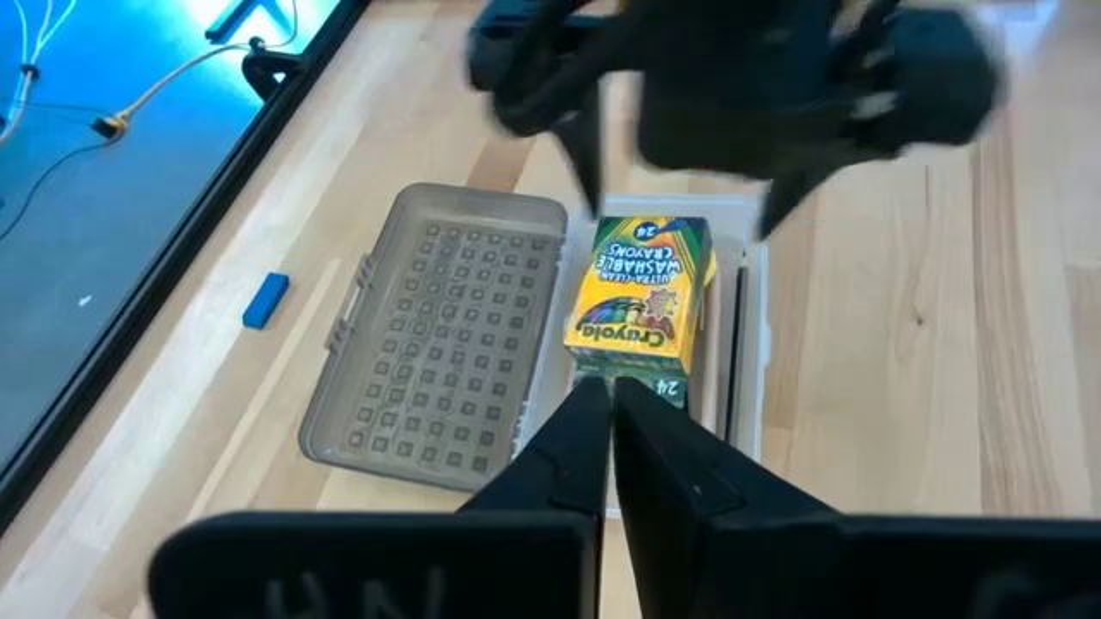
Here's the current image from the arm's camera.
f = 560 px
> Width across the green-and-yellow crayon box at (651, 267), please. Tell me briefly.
I'd estimate 0.066 m.
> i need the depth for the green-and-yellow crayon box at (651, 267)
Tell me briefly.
Somewhere near 0.312 m.
